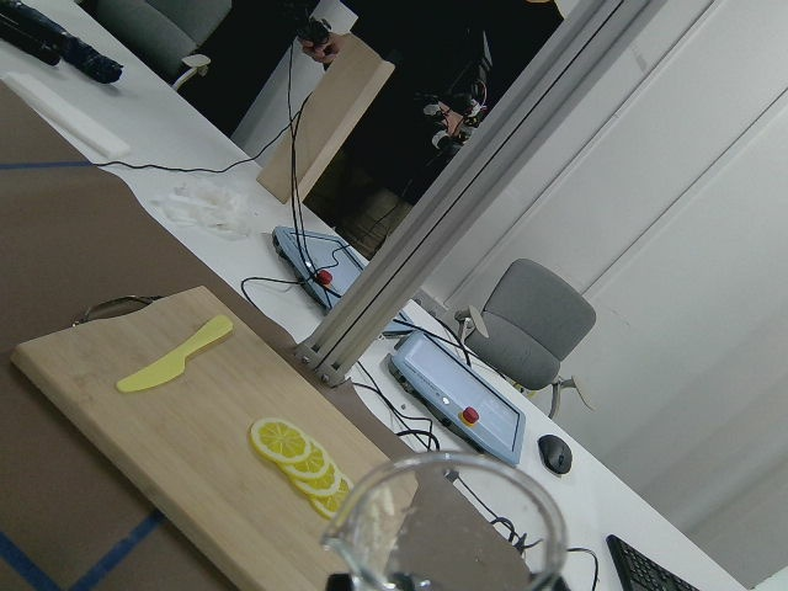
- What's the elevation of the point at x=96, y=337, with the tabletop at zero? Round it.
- It's 2 cm up.
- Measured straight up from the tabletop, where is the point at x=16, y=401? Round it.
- Its height is 0 cm.
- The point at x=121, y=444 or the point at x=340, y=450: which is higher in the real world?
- The point at x=340, y=450 is higher.
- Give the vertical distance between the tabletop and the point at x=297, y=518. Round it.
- Its height is 3 cm.
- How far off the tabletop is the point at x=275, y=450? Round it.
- Its height is 4 cm.
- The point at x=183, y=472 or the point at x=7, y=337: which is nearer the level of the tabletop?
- It's the point at x=7, y=337.
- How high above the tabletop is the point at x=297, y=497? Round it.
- It's 3 cm up.
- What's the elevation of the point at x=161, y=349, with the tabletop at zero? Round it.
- It's 3 cm up.
